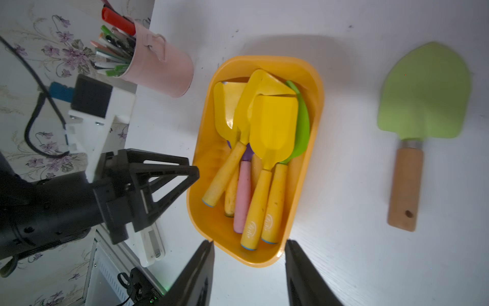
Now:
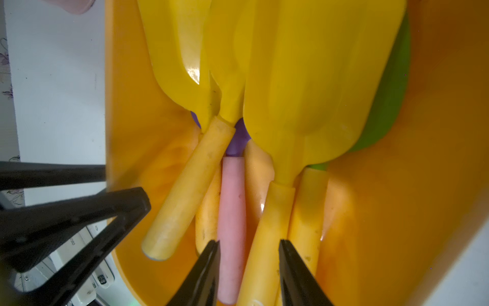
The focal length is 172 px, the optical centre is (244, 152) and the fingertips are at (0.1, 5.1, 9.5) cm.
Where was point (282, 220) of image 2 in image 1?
[266, 187]
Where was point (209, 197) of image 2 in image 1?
[233, 180]
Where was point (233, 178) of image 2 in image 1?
[245, 170]
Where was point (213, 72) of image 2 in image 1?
[238, 124]
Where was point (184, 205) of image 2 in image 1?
[223, 179]
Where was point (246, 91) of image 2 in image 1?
[251, 132]
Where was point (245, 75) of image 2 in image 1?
[250, 125]
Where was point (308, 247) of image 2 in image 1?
[276, 198]
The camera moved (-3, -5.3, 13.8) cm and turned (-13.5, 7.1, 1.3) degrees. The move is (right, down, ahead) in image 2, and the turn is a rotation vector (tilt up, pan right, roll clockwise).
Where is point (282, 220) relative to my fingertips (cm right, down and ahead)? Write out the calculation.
Match in image 1: (266, 187)
Lens distortion: small
With the camera's turn undone = (266, 187) rotated by (13.5, -7.1, -1.3) degrees = (245, 146)
Parallax in y = 146 - 220 = -74 px
Pixels from centre = 146 - 152 = -6 px
Depth = (focal length × move down - pixels from centre × move ahead) / parallax = (172 × (-5.3) - (-6) × 13.8) / (-74) = (-911.6 - (-82.8)) / (-74) = -828.8 / (-74) = 11.2 cm
Right of the camera ≈ 2.5 cm
Down from the camera ≈ 4.2 cm
Offset = (right, down, depth) - fingertips = (2.5, 4.2, 11.2) - (0.1, 5.1, 9.5) = (2.4, -0.9, 1.7) cm
Would closing now pinch that exact spot? no
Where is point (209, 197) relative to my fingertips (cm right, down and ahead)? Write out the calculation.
Match in image 1: (233, 180)
Lens distortion: small
With the camera's turn undone = (233, 180) rotated by (13.5, -7.1, -1.3) degrees = (212, 140)
Parallax in y = 140 - 197 = -57 px
Pixels from centre = 140 - 152 = -12 px
Depth = (focal length × move down - pixels from centre × move ahead) / parallax = (172 × (-5.3) - (-12) × 13.8) / (-57) = (-911.6 - (-165.6)) / (-57) = -746 / (-57) = 13.1 cm
Right of the camera ≈ -2.7 cm
Down from the camera ≈ 3.2 cm
Offset = (right, down, depth) - fingertips = (-2.7, 3.2, 13.1) - (0.1, 5.1, 9.5) = (-2.8, -1.9, 3.6) cm
Would closing now pinch that exact spot? no
